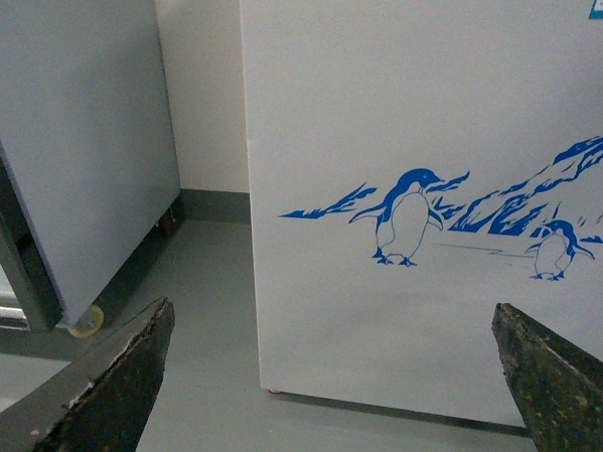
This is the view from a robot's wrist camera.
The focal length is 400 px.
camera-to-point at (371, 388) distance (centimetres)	61
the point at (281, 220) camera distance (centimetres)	48
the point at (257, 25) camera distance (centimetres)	36
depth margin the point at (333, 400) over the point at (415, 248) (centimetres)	20
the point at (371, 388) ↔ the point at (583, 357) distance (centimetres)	58
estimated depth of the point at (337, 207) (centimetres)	45
